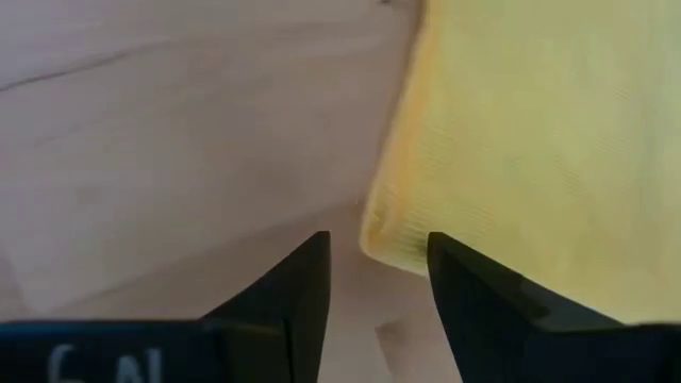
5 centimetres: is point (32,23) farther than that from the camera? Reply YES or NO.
YES

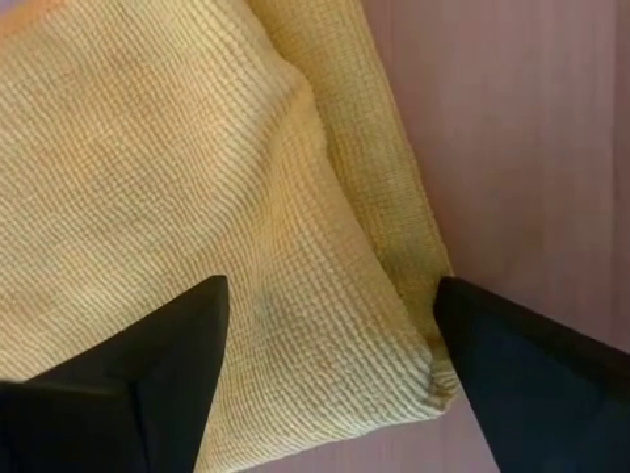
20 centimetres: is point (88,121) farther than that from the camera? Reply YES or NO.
NO

